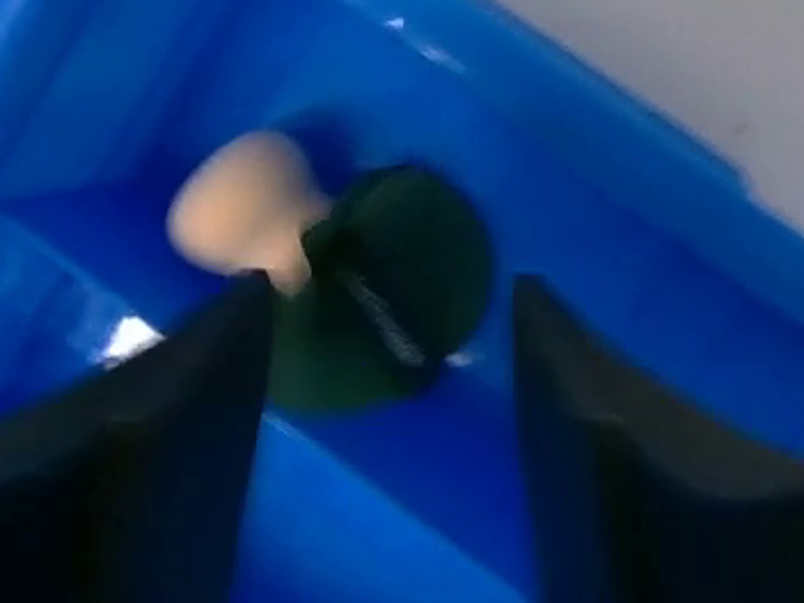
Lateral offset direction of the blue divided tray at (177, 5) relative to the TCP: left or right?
Left
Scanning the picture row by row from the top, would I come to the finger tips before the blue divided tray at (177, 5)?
No
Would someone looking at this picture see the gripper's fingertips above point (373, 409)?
Yes
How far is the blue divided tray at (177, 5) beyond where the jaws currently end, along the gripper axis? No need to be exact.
Approx. 8 centimetres
